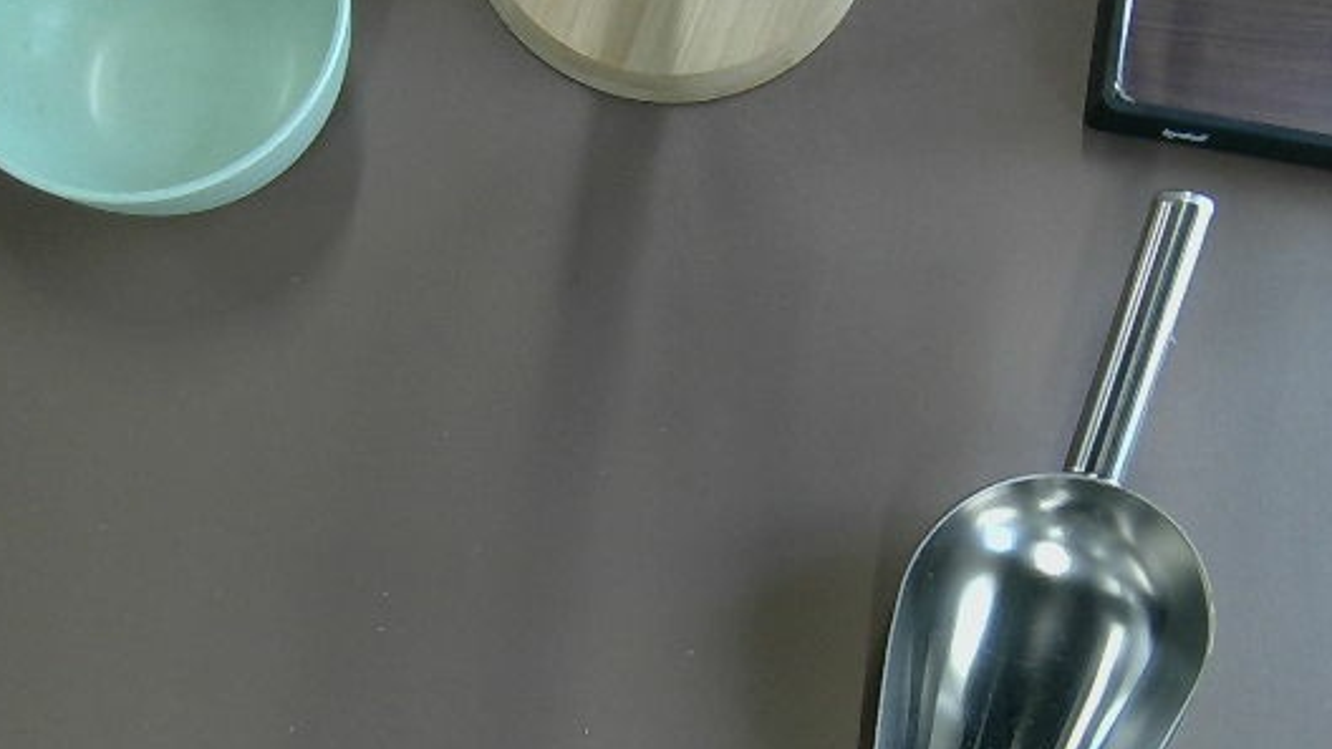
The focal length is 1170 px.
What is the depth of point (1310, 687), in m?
0.398
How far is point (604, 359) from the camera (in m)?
0.409
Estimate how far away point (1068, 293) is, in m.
0.414
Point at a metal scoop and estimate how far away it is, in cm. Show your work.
Pixel: (1053, 614)
Edges: (958, 505), (1212, 611)
Span in pixels = √((1212 - 958)² + (611 - 505)²) = 275 px
Physical span ≈ 8.4 cm
Depth = focal length × physical span / span in pixels = 1170 × 8.4 / 275 = 35.7 cm
